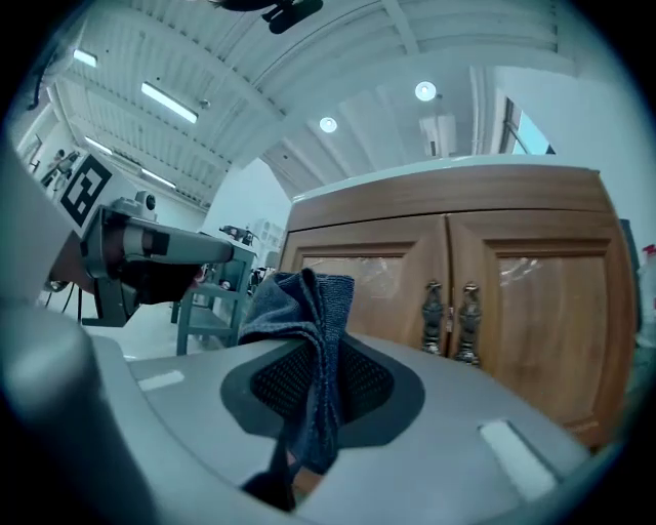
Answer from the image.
Input: Check: the spot at pixel (x=317, y=198) nearer than 50 centimeters to camera? True or false?
Output: True.
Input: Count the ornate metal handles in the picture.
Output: There are two ornate metal handles.
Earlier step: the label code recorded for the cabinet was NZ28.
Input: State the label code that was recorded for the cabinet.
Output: The label code recorded for the cabinet was NZ28.
Input: Estimate how far the spot at pixel (x=310, y=350) lies from the cloth at (x=331, y=318) in the physical scene. Round it.
Output: Approx. 2 centimeters.
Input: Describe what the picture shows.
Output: A gripper holds a dark blue cloth in front of a wooden cabinet in a bright room with a high white ceiling, with another gripper-like device at the left.
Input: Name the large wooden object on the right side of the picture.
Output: A wooden cabinet with two doors.
Input: What's the depth to the cloth at (x=331, y=318)? Round it.
Output: Approx. 9 centimeters.
